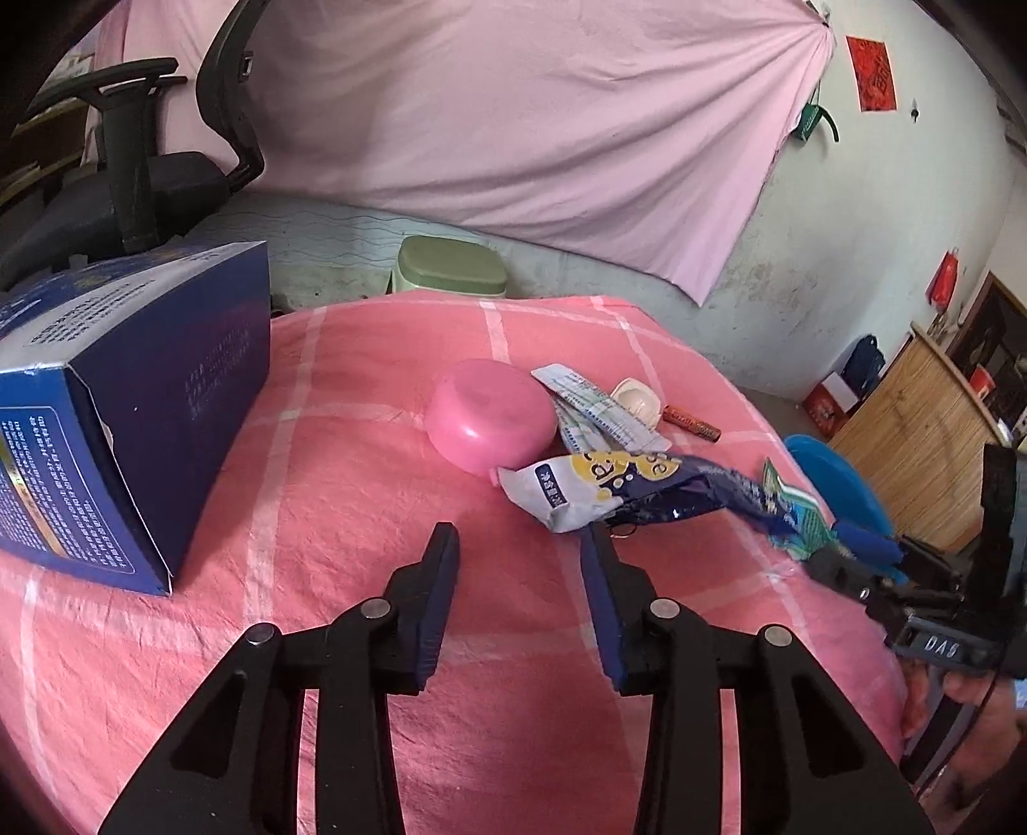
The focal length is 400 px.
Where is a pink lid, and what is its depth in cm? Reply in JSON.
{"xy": [490, 415], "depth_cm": 15.2}
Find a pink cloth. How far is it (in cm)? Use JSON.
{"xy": [333, 488], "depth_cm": 12.2}
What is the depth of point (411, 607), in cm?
7.7
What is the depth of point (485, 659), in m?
0.099
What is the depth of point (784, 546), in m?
0.169
